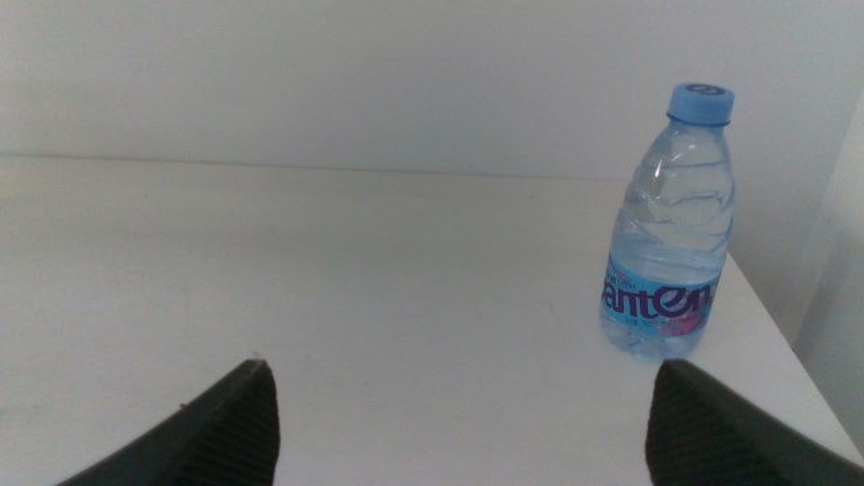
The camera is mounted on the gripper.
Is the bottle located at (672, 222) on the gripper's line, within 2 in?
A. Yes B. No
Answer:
B.
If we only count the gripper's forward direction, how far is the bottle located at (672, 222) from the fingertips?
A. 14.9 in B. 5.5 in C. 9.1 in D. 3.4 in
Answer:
C.
